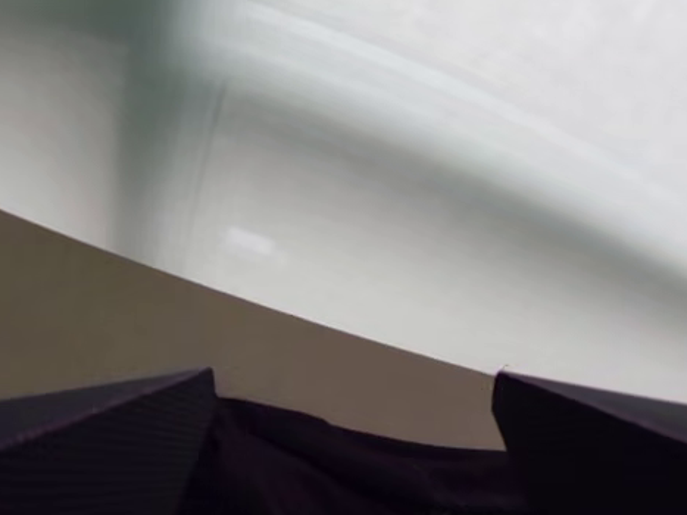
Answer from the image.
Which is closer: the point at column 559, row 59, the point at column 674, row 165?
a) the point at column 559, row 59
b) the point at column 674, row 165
a
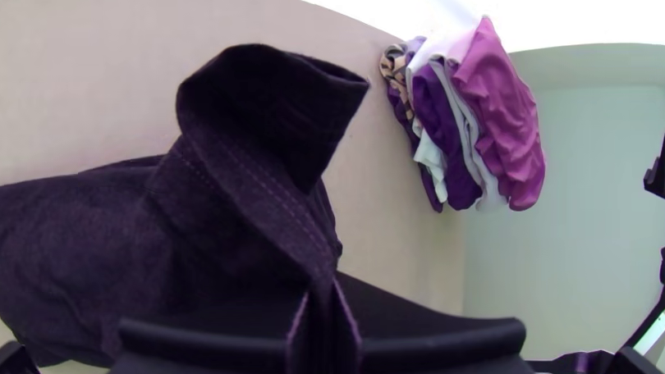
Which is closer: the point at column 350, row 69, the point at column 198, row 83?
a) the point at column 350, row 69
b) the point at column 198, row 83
b
